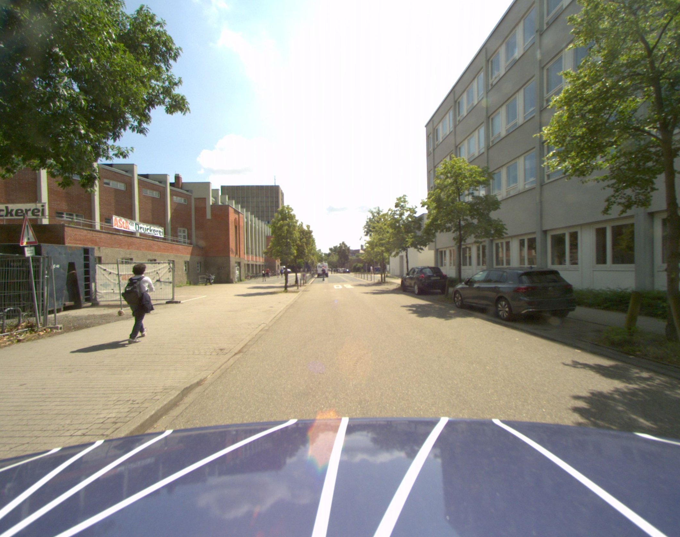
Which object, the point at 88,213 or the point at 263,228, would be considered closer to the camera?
the point at 88,213

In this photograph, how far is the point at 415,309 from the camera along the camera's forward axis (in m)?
11.4

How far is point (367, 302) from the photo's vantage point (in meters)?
13.5

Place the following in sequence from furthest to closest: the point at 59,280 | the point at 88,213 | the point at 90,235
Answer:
the point at 88,213
the point at 90,235
the point at 59,280

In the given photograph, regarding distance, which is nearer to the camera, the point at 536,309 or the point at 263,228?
the point at 536,309

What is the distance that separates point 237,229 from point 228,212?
3.88 metres

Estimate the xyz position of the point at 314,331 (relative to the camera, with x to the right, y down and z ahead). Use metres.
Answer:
(-0.67, 1.71, 7.91)

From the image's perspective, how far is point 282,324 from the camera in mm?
9101

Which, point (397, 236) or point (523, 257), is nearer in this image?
point (523, 257)

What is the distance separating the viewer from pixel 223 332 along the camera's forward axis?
26.3 feet

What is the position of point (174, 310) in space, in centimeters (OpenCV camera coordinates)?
(-710, 182, 1274)

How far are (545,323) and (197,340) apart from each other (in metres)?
9.05

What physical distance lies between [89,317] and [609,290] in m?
19.9

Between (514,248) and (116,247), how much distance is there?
24808 millimetres

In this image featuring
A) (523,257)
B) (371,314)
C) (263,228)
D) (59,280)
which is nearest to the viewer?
(371,314)

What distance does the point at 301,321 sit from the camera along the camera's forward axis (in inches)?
373

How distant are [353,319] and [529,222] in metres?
11.7

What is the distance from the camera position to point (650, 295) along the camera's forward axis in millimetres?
7838

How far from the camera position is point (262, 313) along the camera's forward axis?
443 inches

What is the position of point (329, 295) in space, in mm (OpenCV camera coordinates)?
(-596, 1662, 18072)

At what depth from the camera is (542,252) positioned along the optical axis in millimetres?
14102

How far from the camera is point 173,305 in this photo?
1407cm

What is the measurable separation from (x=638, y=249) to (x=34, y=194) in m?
34.0
